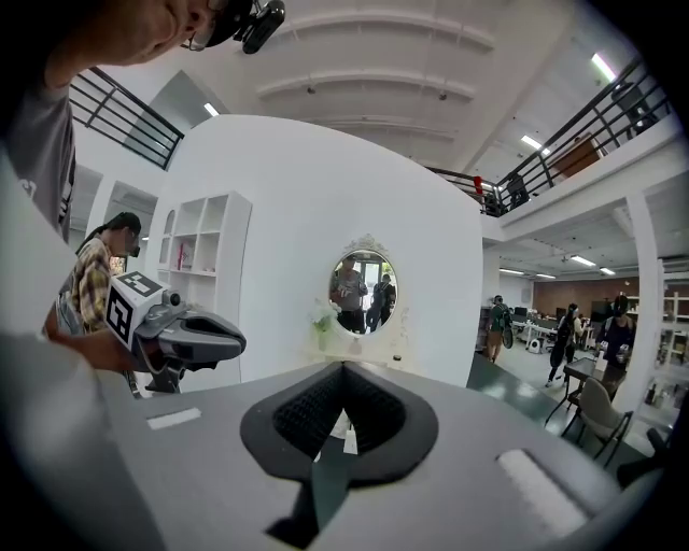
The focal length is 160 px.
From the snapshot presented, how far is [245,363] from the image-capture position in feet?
3.869

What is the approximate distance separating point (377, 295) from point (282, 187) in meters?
1.138

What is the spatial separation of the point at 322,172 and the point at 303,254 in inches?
26.91

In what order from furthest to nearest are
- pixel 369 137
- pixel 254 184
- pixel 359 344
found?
pixel 369 137, pixel 254 184, pixel 359 344

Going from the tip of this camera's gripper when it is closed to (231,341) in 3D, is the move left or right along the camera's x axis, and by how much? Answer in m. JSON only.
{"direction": "left", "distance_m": 0.128}

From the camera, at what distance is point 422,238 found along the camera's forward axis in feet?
3.473

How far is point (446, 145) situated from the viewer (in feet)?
12.666

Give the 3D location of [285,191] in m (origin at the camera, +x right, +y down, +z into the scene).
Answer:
(-0.484, -0.707, 1.183)

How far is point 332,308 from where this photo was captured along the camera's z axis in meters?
1.098

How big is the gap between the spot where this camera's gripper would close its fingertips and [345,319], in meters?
1.012

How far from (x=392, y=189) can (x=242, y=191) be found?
130.2cm

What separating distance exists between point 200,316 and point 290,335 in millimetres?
1027

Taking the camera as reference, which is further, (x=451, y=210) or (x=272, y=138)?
(x=272, y=138)

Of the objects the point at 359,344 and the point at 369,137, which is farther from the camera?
the point at 369,137

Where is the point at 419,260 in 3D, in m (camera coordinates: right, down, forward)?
(0.505, -0.116, 1.048)

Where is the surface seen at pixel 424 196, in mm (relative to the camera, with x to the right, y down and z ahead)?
(603, -622, 1088)

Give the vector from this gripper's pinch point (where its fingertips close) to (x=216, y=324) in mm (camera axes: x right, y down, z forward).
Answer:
(-168, 10, 76)

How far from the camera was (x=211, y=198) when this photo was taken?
3.343 feet

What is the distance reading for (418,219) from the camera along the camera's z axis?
107.1cm

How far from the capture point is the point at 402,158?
3.719ft

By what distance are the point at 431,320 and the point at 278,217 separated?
136.1 centimetres

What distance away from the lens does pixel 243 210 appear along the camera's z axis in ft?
3.784

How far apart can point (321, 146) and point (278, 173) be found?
1.456 ft

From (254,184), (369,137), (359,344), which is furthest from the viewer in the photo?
(369,137)

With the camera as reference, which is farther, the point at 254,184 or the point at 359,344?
the point at 254,184

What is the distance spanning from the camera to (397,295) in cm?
104.1

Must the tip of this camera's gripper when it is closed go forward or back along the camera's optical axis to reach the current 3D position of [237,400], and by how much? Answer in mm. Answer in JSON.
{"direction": "back", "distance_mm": 57}
